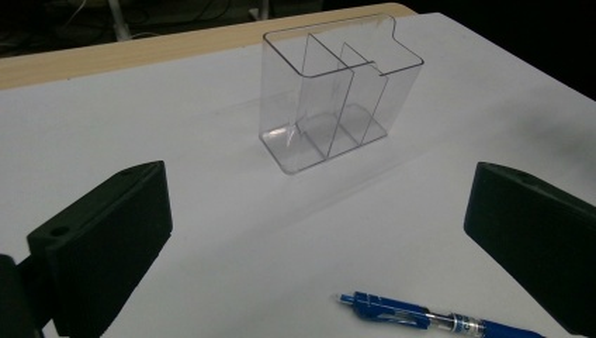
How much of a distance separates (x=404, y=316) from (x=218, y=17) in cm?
191.2

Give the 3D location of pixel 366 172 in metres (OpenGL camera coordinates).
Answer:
(0.063, -0.003, -0.286)

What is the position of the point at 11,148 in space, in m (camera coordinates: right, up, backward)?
(-0.243, 0.018, -0.258)

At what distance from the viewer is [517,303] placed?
0.223 metres

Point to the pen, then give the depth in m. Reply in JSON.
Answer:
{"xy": [428, 321], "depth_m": 0.199}

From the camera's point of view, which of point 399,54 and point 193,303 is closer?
point 193,303

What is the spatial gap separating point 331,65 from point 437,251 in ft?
0.571

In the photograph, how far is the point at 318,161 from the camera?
281mm

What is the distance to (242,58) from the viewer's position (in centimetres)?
38.2

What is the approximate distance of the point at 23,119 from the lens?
0.279m

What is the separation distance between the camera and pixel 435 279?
0.227 m

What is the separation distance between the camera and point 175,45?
41.9 centimetres

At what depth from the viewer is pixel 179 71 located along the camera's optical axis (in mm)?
351

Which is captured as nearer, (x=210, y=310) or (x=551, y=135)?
(x=210, y=310)

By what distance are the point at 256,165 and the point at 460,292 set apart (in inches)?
7.50

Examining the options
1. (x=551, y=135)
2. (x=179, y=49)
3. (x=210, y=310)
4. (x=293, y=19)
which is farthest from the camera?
(x=293, y=19)

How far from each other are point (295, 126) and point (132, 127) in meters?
0.167

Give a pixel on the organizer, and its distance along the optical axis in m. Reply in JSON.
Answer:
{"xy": [338, 106], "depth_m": 0.234}

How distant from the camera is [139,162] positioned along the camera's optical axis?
0.864 feet
